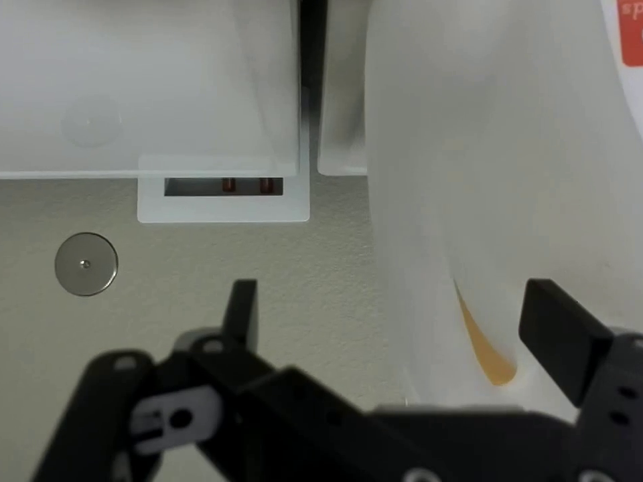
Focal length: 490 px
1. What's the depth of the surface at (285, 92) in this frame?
Around 37.9 cm.
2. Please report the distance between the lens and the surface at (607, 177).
14.7 cm.
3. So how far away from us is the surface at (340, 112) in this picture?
42.5 cm.
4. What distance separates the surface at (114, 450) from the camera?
I'd say 8.1 cm.
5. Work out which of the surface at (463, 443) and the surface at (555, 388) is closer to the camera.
The surface at (463, 443) is the nearer one.
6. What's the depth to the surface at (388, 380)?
Somewhere near 74.2 cm.
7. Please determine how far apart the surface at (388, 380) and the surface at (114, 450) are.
It's about 69.6 cm.
